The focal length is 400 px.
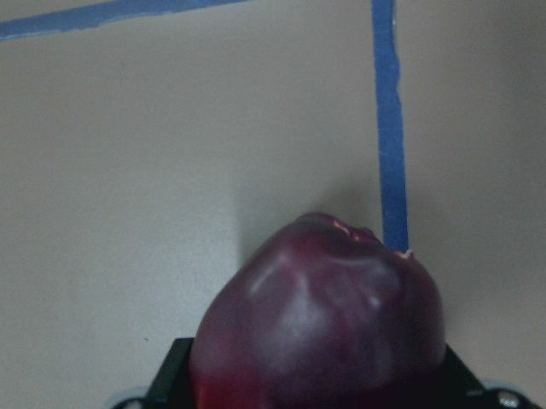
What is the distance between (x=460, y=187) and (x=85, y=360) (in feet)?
0.633

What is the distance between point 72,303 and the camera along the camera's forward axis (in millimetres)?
196

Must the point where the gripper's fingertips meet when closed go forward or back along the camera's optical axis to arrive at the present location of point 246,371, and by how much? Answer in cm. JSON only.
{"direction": "back", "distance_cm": 2.5}

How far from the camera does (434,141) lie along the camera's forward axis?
0.530 feet

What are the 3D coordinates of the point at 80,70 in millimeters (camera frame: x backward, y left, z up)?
(-185, 91, 63)

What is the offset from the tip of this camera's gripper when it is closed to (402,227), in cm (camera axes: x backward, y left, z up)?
(-0.6, -4.2, 4.8)

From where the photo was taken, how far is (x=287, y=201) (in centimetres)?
17.4

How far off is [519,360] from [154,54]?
0.671ft

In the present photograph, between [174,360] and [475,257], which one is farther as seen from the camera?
[475,257]

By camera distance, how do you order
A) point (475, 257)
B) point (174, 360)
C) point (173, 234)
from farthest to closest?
point (173, 234), point (475, 257), point (174, 360)

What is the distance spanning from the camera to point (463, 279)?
164 mm

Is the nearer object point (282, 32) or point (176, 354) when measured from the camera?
point (176, 354)

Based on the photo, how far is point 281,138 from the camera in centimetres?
17.2

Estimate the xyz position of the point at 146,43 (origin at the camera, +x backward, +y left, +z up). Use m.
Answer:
(-0.179, 0.058, 0.073)

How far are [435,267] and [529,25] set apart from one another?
102 mm

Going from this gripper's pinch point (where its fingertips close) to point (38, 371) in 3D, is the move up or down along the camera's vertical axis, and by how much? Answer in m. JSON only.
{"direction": "down", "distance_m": 0.028}

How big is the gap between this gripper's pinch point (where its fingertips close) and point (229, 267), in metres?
0.048

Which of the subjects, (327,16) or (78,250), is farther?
(78,250)

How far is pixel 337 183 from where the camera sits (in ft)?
0.556

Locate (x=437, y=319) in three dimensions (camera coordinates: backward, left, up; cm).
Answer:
(-16.0, -6.5, -4.7)

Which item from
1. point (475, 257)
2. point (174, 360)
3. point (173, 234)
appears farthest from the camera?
point (173, 234)

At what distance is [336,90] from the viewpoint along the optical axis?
166 mm

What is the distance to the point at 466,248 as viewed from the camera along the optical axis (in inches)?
6.42

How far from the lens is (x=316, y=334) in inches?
5.41

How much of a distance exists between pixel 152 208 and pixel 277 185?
0.197 ft

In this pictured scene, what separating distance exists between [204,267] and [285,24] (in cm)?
11.2

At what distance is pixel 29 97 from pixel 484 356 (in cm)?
23.7
